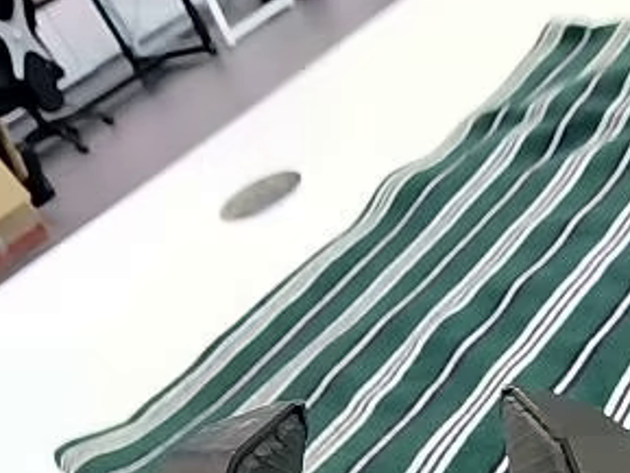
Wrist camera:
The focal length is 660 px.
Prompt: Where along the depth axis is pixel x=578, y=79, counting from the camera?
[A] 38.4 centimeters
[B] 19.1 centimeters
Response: [A]

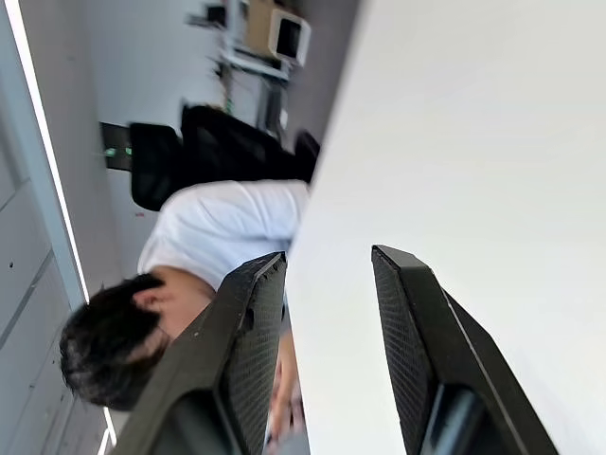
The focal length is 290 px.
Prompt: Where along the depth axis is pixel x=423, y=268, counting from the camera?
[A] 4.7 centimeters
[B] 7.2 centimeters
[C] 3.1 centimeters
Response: [B]

